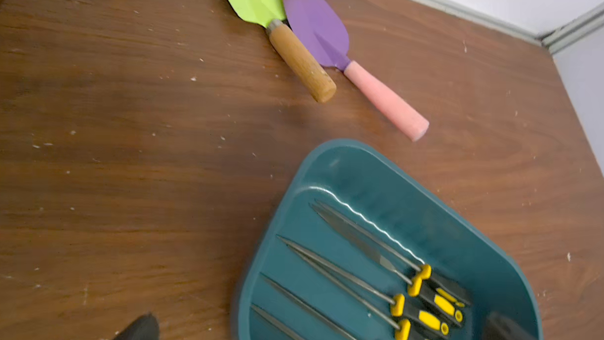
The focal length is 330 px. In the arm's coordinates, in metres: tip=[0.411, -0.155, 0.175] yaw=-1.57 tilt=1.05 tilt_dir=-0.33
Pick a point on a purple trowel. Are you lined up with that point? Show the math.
Purple trowel: at (318, 27)
Spot straight below the gripper: (197, 325)
Error right in the picture ≈ 0.081 m
Error up in the picture ≈ 0.265 m
Picture right, in the arm's axes = (cos(yaw), sin(yaw)) = (cos(-1.57), sin(-1.57)) = (0.001, -1.000)
Picture up, in the arm's axes = (-sin(yaw), cos(yaw)) = (1.000, 0.001)
Move = error right × picture right + error up × picture up = 0.081 × (0.001, -1.000) + 0.265 × (1.000, 0.001) = (0.265, -0.081) m
New position = tip + move = (0.411, -0.155) + (0.265, -0.081) = (0.676, -0.236) m
Distance to move = √(0.265² + (-0.081)²) = 0.277 m
Lined up (within 0.02 m)? 0.277 ≥ 0.02, so no
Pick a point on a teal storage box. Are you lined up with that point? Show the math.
Teal storage box: at (347, 176)
Spot straight below the gripper: (197, 325)
Error right in the picture ≈ 0.096 m
Error up in the picture ≈ 0.100 m
Picture right, in the arm's axes = (cos(yaw), sin(yaw)) = (cos(-1.57), sin(-1.57)) = (0.001, -1.000)
Picture up, in the arm's axes = (-sin(yaw), cos(yaw)) = (1.000, 0.001)
Move = error right × picture right + error up × picture up = 0.096 × (0.001, -1.000) + 0.100 × (1.000, 0.001) = (0.100, -0.096) m
New position = tip + move = (0.411, -0.155) + (0.100, -0.096) = (0.511, -0.251) m
Distance to move = √(0.100² + (-0.096)²) = 0.139 m
Lined up (within 0.02 m)? 0.139 ≥ 0.02, so no
